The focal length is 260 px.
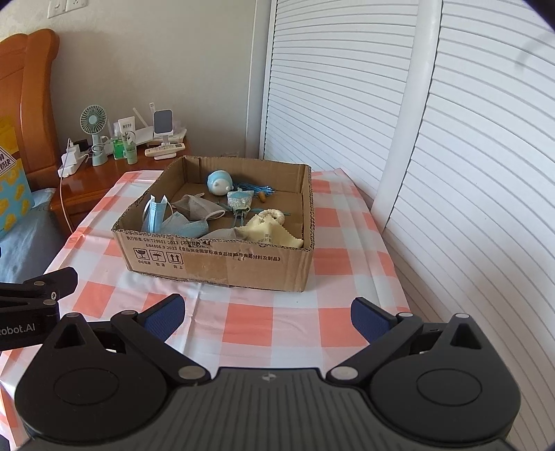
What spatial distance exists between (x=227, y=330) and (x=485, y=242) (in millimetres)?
375

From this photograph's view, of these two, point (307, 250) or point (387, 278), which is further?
point (387, 278)

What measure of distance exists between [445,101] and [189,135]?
38.25 inches

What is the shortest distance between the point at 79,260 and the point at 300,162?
0.705m

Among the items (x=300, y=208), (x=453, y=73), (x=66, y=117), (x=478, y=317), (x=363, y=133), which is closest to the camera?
(x=453, y=73)

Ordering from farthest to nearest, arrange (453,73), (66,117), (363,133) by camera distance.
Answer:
(66,117) → (363,133) → (453,73)

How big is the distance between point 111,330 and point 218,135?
1106 millimetres

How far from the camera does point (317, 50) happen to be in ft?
1.912

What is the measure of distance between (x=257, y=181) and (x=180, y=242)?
0.256m

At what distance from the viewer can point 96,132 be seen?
26.49 inches

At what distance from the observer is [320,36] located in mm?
549

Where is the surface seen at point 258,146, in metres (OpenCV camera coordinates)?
(-0.051, -0.423, 1.130)

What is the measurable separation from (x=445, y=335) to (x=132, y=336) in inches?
3.96

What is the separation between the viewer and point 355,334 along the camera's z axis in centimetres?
28.6

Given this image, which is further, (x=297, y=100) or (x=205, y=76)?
(x=205, y=76)

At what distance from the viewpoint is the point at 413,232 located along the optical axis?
1.368 ft

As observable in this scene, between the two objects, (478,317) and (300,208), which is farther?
(300,208)

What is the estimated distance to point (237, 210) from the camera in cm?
40.9

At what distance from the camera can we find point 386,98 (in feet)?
1.407

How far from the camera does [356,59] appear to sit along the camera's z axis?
464 mm

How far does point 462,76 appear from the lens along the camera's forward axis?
235 mm

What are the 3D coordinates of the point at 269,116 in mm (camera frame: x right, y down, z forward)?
(-1, -510, 987)

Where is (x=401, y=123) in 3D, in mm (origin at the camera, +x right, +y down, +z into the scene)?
(230, -203, 377)
